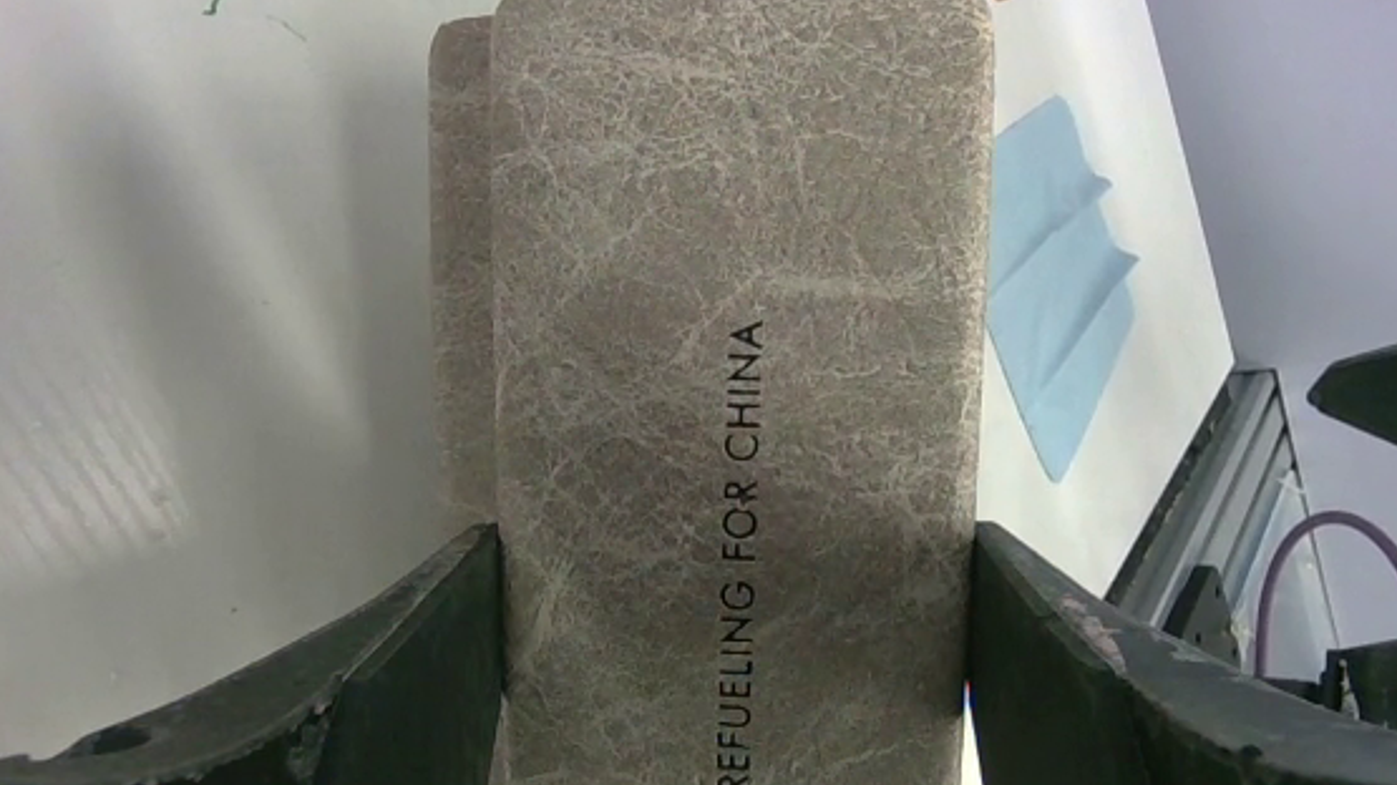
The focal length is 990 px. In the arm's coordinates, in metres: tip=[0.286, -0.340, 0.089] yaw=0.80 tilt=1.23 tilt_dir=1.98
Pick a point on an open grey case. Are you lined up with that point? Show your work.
Open grey case: at (736, 194)
Going straight down, the gripper lands at: (734, 544)
Error right in the image ≈ -0.025 m
Error up in the image ≈ 0.041 m
Image right, in the arm's axes = (cos(yaw), sin(yaw)) = (cos(0.80), sin(0.80)) = (0.697, 0.717)
Image up, in the arm's axes = (-sin(yaw), cos(yaw)) = (-0.717, 0.697)
Move = error right × image right + error up × image up = -0.025 × (0.697, 0.717) + 0.041 × (-0.717, 0.697) = (-0.047, 0.011) m
Goal = tip + move = (0.286, -0.340) + (-0.047, 0.011) = (0.239, -0.329) m
Length of the move = √((-0.047)² + 0.011²) = 0.048 m
Lined up (within 0.02 m)? 0.048 ≥ 0.02, so no
